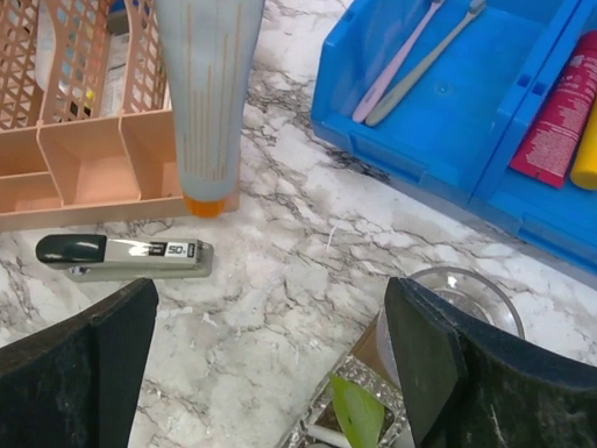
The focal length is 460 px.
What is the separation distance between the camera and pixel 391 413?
0.868 ft

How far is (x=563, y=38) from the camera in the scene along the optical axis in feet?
1.07

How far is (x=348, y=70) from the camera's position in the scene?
396 millimetres

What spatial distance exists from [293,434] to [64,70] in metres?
0.41

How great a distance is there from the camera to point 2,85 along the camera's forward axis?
0.48 m

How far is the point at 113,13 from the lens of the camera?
523mm

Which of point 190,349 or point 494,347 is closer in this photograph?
point 494,347

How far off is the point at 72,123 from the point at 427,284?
0.33 m

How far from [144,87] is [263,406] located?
1.035ft

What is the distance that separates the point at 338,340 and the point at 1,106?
41.5 cm

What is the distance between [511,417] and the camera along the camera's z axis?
0.228 ft

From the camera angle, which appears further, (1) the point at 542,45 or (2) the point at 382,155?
(2) the point at 382,155

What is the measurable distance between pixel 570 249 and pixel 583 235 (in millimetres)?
18

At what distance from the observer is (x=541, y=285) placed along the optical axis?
376 millimetres

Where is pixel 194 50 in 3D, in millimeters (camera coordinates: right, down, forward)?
(-42, -70, 184)

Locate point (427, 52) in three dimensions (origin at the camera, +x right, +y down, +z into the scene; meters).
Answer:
(0.131, -0.173, 0.466)

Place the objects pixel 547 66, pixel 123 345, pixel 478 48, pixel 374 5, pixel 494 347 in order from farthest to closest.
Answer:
pixel 478 48
pixel 374 5
pixel 547 66
pixel 123 345
pixel 494 347

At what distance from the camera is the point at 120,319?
0.12 meters

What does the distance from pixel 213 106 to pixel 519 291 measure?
29.9 centimetres

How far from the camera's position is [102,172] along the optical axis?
1.494 feet

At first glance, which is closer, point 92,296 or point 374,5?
point 374,5

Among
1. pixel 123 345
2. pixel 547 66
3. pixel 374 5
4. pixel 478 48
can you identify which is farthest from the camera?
pixel 478 48

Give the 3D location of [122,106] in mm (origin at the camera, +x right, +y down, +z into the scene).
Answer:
(-154, -103, 398)
